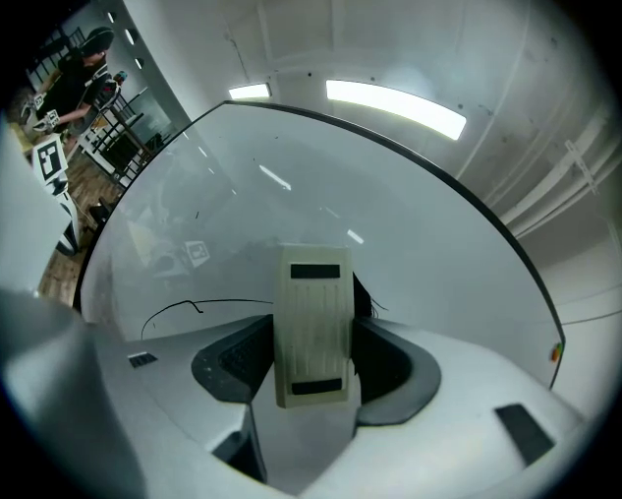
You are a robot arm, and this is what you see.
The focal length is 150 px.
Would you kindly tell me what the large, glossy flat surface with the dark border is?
A whiteboard.

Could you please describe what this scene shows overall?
A gripper with dark fingertips is holding a pale, ribbed block with a black strip near each end. Behind it is a glossy white board with a dark border and a thin dark line on it. Bright lights are on the ceiling, and a person and some equipment can be seen at the upper left.

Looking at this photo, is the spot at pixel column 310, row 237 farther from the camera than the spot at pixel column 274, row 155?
No.

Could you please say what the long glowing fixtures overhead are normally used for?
Lighting the room.

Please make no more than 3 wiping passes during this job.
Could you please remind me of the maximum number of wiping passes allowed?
3 passes.

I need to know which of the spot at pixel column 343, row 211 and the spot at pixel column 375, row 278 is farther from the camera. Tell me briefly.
The spot at pixel column 343, row 211 is farther.

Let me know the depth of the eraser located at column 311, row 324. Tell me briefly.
Depth: 8.8 cm.

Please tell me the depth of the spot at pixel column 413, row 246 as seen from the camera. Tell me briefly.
Estimated at 13.7 cm.

